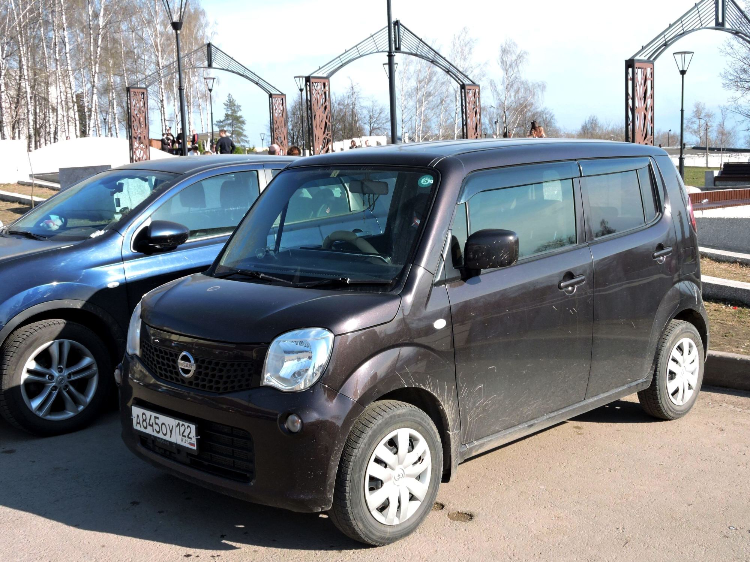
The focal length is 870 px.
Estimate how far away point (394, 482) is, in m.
3.536
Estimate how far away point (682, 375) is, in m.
5.151
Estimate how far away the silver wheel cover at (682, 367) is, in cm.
519.1
